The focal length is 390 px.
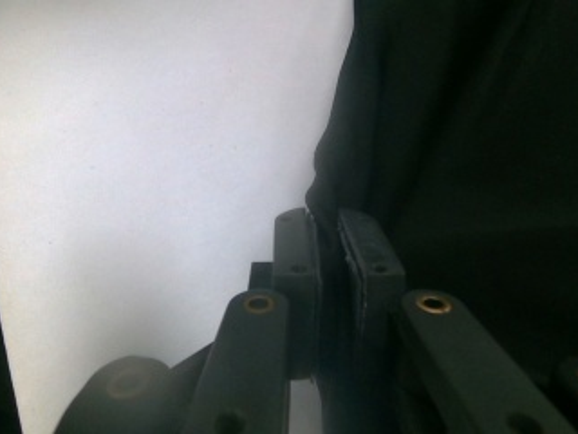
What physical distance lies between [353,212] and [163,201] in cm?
7.1

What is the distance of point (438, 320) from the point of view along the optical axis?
0.221ft

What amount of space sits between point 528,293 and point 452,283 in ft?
0.068

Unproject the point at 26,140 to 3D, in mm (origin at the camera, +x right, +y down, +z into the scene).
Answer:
(-109, -32, 160)

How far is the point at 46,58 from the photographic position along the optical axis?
0.589 ft

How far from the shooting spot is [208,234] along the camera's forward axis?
0.134 metres

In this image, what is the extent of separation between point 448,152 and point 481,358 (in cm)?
9.6

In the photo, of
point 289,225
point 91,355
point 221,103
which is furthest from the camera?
point 221,103

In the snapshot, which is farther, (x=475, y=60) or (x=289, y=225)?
(x=475, y=60)

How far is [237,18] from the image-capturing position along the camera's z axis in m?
0.179

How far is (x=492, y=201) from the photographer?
129 millimetres

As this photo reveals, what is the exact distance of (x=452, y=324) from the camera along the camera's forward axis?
0.217 ft

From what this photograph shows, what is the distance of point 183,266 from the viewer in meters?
0.130

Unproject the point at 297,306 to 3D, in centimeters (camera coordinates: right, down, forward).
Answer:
(0.2, 1.8, 7.8)

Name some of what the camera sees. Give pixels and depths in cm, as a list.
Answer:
- cloth [517, 136]: 14.1 cm

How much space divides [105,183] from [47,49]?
0.087 meters

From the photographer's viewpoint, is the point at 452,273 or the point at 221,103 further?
the point at 221,103

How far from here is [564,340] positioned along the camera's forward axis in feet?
0.340
